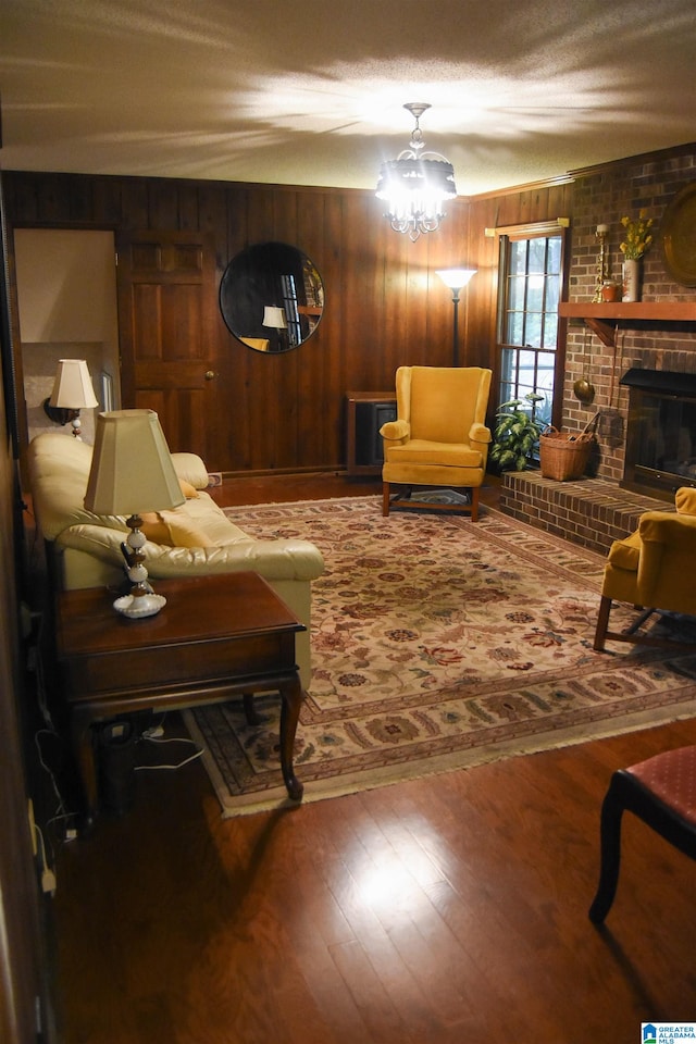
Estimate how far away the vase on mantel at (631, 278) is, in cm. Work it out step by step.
Edges: (631, 258), (631, 302)
Physical size ≈ 29.3 cm
Size in the image = 302 - 258 = 44 px
Focal length ≈ 890 px
Depth = focal length * physical size / size in the image = 890 * 29.3 / 44 = 592.7 cm
